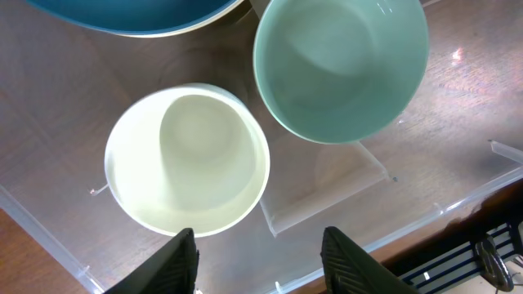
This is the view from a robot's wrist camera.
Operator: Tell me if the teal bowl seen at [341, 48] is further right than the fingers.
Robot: Yes.
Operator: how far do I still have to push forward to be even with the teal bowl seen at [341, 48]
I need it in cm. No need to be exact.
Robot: 19
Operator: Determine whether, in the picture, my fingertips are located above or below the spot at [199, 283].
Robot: Above.
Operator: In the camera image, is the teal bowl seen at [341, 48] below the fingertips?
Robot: No.
